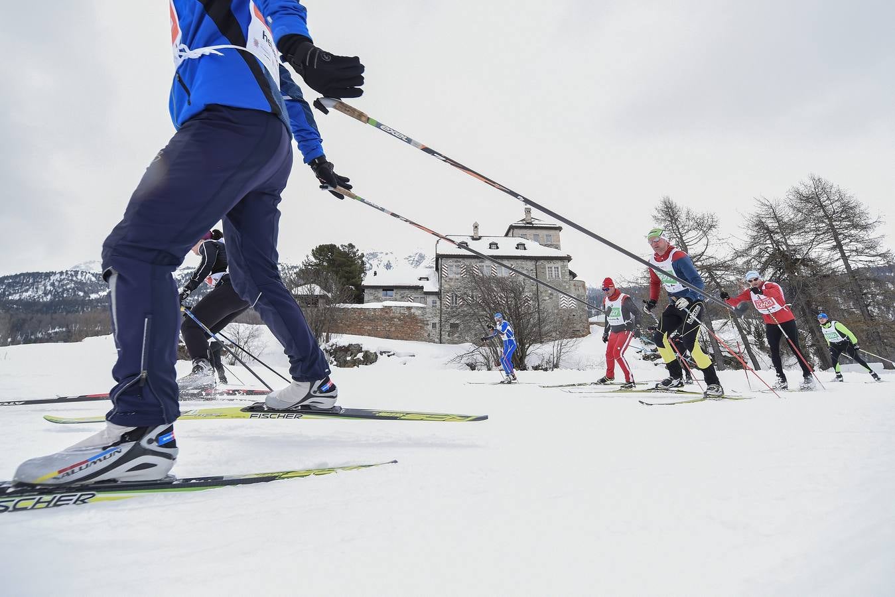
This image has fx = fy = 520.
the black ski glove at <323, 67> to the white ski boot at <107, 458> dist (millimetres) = 854
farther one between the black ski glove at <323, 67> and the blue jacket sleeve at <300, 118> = blue jacket sleeve
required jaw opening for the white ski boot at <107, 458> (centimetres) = 9.7
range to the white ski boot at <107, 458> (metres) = 0.870
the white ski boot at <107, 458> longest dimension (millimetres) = 282
